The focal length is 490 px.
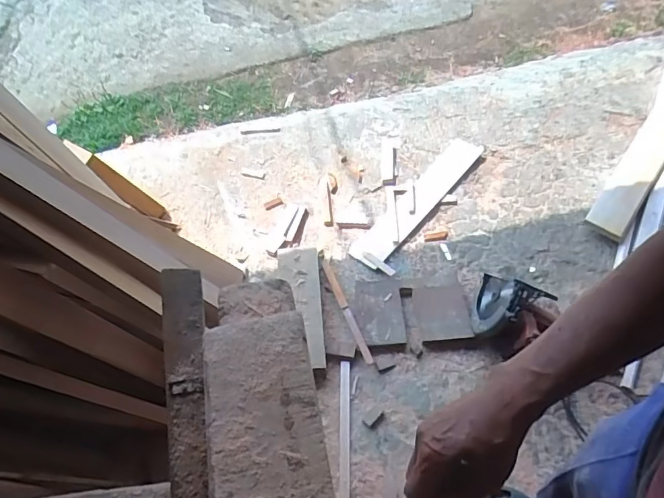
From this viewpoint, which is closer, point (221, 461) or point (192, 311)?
point (221, 461)

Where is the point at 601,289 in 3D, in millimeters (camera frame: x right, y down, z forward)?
(229, 35, 420)

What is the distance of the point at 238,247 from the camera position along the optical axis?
157.0 cm

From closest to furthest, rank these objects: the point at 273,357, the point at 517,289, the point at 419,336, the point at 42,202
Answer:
the point at 273,357, the point at 42,202, the point at 517,289, the point at 419,336

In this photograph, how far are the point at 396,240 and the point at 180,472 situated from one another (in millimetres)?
1047

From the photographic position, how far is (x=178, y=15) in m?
2.403

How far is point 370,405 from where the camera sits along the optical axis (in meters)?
1.301

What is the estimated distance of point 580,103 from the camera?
183.6 cm

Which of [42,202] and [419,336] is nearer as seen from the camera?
[42,202]

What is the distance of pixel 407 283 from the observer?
144.6 cm

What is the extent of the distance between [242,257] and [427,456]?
3.899 feet

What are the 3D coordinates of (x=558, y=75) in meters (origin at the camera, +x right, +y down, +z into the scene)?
(0.891, -0.685, 1.941)

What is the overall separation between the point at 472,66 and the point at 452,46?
153 mm

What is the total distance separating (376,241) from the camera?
1.560 m

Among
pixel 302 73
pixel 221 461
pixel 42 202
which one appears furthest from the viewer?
pixel 302 73

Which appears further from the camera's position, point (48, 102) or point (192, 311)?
point (48, 102)

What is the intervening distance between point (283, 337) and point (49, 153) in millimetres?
759

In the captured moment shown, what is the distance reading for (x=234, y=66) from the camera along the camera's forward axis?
2185 millimetres

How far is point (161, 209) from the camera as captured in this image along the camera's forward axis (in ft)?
5.285

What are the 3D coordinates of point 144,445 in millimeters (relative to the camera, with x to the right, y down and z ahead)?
(-433, 455, 1140)

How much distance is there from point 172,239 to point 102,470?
54.9 centimetres

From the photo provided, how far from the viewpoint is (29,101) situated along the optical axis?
216.4 cm

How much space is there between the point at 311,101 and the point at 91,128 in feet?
2.945
